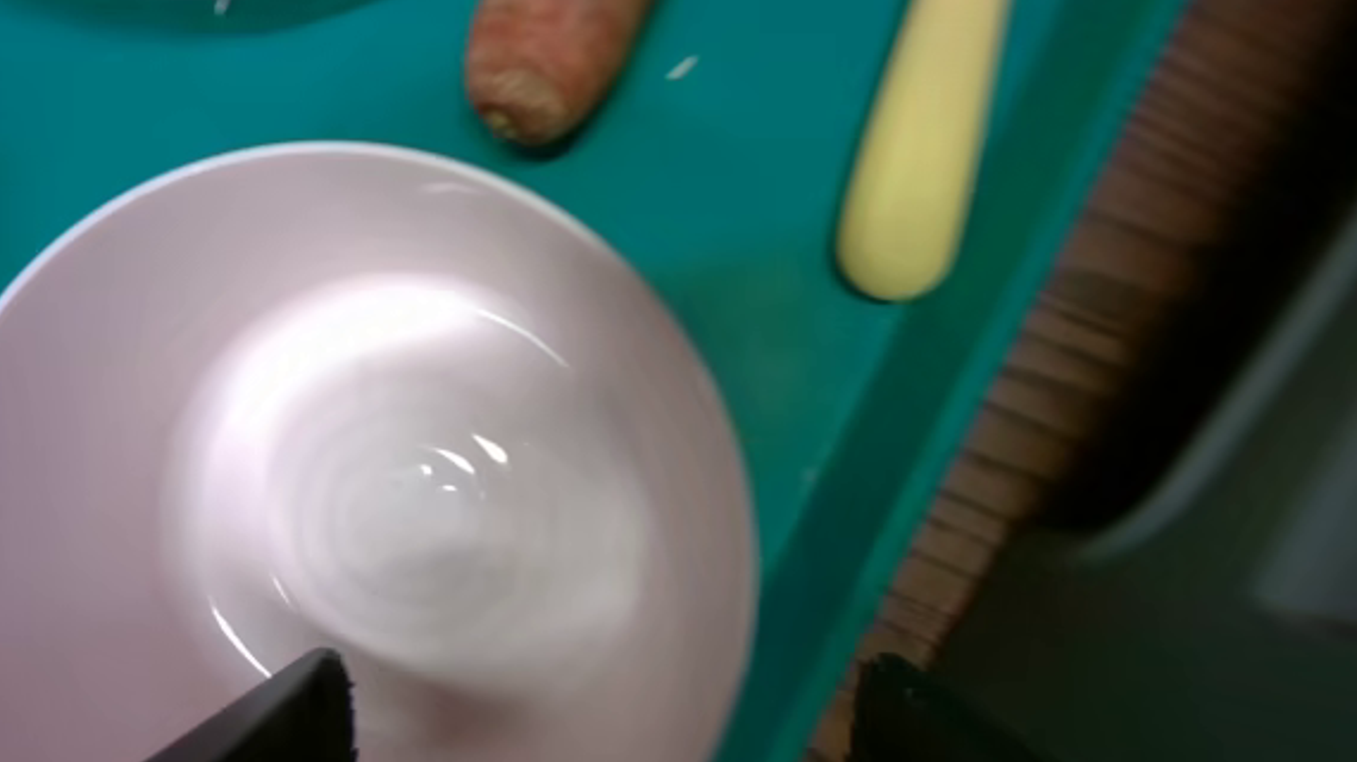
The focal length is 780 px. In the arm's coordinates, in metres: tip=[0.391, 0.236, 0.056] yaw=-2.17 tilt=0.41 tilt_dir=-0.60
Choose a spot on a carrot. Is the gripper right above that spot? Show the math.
Carrot: pixel (551, 32)
Going straight down, the gripper lands at: (600, 593)
Error right in the picture ≈ -0.009 m
Error up in the picture ≈ 0.097 m
Picture right, in the arm's axes = (cos(yaw), sin(yaw)) = (cos(-2.17), sin(-2.17)) = (-0.564, -0.826)
Picture up, in the arm's axes = (-sin(yaw), cos(yaw)) = (0.826, -0.564)
Move = error right × picture right + error up × picture up = -0.009 × (-0.564, -0.826) + 0.097 × (0.826, -0.564) = (0.085, -0.047) m
Target = tip + move = (0.391, 0.236) + (0.085, -0.047) = (0.476, 0.189) m
Length of the move = √(0.085² + (-0.047)²) = 0.097 m
Lined up (within 0.02 m)? 0.097 ≥ 0.02, so no
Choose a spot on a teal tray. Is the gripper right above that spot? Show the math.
Teal tray: pixel (39, 91)
Going straight down, the gripper lands at: (600, 593)
Error right in the picture ≈ -0.117 m
Error up in the picture ≈ 0.098 m
Picture right, in the arm's axes = (cos(yaw), sin(yaw)) = (cos(-2.17), sin(-2.17)) = (-0.564, -0.826)
Picture up, in the arm's axes = (-sin(yaw), cos(yaw)) = (0.826, -0.564)
Move = error right × picture right + error up × picture up = -0.117 × (-0.564, -0.826) + 0.098 × (0.826, -0.564) = (0.147, 0.041) m
Target = tip + move = (0.391, 0.236) + (0.147, 0.041) = (0.538, 0.277) m
Length of the move = √(0.147² + 0.041²) = 0.153 m
Lined up (within 0.02 m)? 0.153 ≥ 0.02, so no
